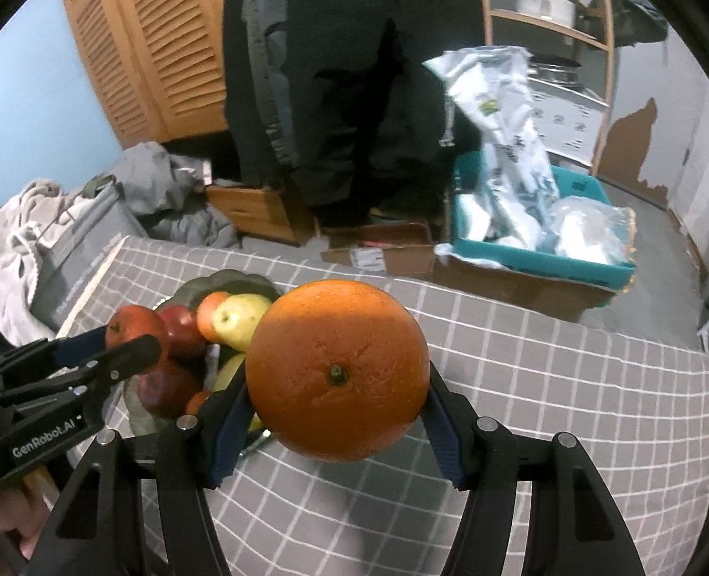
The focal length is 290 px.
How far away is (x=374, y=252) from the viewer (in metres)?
0.684

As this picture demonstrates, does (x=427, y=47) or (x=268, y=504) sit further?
(x=427, y=47)

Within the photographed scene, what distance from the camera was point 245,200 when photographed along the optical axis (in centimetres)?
83.7

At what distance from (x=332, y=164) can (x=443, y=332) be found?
357mm

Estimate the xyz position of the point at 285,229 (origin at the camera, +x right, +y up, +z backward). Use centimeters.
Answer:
(-21.0, 18.0, -87.2)

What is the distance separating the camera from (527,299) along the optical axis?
459mm

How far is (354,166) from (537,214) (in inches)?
13.80

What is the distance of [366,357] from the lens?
0.262 ft

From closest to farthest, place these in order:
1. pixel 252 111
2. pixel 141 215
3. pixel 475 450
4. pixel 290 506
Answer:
pixel 475 450, pixel 290 506, pixel 252 111, pixel 141 215

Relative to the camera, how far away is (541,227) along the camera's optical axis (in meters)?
0.425

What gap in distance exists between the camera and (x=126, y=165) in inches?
23.82

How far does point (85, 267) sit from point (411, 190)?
89.2cm

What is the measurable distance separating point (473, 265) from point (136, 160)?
2.938ft

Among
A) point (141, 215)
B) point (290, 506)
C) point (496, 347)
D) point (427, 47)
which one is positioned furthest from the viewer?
point (141, 215)

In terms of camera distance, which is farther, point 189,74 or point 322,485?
point 189,74

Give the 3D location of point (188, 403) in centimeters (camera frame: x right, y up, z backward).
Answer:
(-17.2, -12.1, -25.6)

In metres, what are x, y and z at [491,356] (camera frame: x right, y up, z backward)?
(0.146, -0.071, -0.282)

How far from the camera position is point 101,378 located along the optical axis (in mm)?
95

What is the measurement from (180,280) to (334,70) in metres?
0.406

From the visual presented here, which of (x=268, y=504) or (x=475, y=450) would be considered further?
(x=268, y=504)

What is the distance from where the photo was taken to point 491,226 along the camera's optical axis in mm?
471

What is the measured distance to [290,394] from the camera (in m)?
0.078

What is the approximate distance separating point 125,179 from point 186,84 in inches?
12.36
